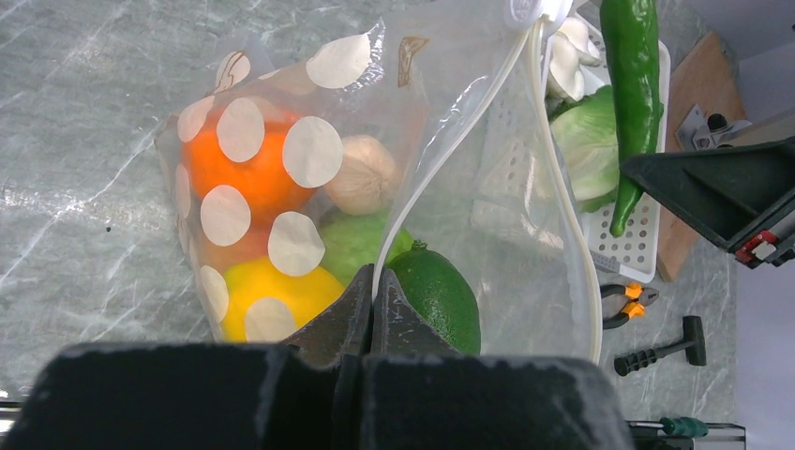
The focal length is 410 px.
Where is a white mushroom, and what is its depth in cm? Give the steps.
Position in the image: (564, 82)
Opposite edges: (566, 38), (566, 99)
Size in pixels = 99 - 38 = 61 px
Real size ≈ 6.2 cm
Distance = focal length × real size / size in pixels = 410 × 6.2 / 61 = 41.7 cm
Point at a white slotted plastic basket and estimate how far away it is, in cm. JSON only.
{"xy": [627, 252], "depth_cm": 46.5}
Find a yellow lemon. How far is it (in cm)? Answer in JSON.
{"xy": [277, 300], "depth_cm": 19.7}
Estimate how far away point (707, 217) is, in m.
0.246
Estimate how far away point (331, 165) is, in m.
0.209
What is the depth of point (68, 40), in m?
0.263
